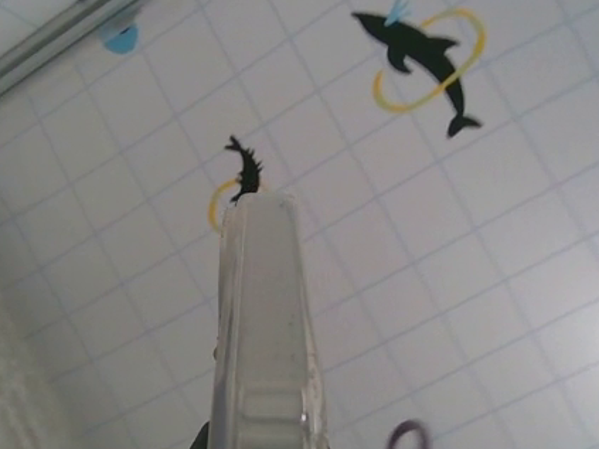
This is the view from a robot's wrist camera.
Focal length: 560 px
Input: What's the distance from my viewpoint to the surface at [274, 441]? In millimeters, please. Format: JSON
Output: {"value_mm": 62}
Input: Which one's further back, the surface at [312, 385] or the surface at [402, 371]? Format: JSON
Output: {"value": "surface at [402, 371]"}
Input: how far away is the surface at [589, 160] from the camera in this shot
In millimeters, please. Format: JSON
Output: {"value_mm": 632}
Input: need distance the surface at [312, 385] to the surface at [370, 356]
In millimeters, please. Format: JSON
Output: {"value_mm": 610}
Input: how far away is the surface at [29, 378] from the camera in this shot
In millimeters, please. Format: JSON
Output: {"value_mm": 593}
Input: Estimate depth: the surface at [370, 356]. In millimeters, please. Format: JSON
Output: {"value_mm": 657}
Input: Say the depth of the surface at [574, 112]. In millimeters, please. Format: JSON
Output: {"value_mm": 633}
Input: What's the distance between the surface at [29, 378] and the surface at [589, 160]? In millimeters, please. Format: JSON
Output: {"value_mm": 666}
